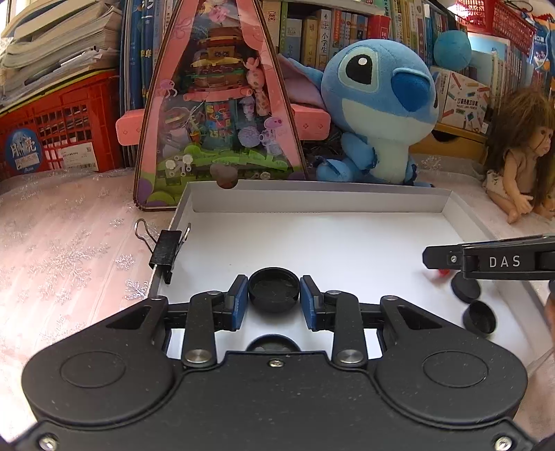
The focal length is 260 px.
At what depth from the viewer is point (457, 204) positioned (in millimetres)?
249

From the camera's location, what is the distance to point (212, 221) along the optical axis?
0.227m

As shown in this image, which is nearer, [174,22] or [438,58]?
[174,22]

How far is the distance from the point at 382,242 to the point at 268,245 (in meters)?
0.105

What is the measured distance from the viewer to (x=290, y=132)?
0.230 metres

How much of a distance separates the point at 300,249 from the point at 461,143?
37.8cm

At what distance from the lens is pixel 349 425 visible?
3.7cm

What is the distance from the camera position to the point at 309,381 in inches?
2.03

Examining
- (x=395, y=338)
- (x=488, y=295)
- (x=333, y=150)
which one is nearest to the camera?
(x=395, y=338)

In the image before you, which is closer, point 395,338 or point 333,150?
point 395,338

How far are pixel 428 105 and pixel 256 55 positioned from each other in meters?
0.179

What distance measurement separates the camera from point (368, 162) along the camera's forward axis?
9.82 inches

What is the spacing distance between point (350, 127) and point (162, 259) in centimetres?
21.7

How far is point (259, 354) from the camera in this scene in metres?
0.062

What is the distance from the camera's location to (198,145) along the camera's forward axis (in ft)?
0.759

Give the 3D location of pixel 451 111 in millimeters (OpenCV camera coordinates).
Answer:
(297, -180, 336)

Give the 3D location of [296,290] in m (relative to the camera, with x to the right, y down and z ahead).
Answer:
(0.013, 0.046, 0.159)

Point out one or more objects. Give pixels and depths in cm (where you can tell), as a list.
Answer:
- round black cap (273,289): 16.3 cm
- black binder clip (166,248): 15.5 cm
- pink triangular toy box (215,115): 22.1 cm
- white tray (312,201): 24.5 cm
- blue plush (377,111): 22.0 cm
- doll (520,156)
